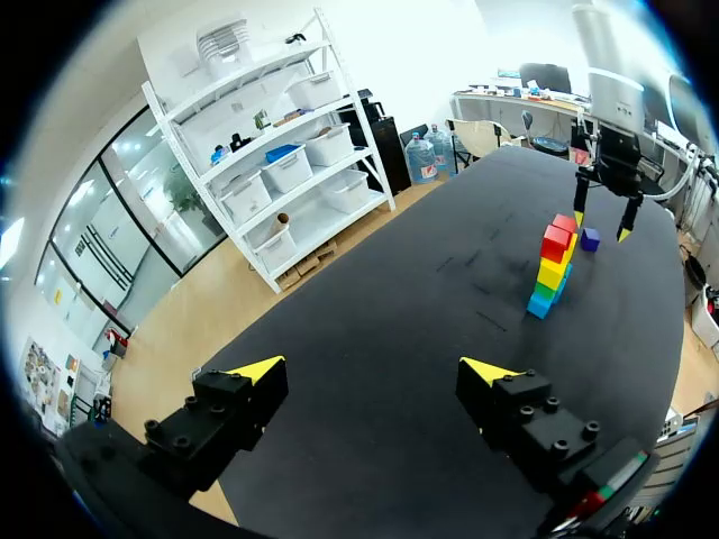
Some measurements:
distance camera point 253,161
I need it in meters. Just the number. 1.45
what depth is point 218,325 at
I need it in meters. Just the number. 1.60
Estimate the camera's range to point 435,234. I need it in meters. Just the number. 0.45
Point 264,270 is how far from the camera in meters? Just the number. 1.49
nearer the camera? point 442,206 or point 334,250 point 442,206
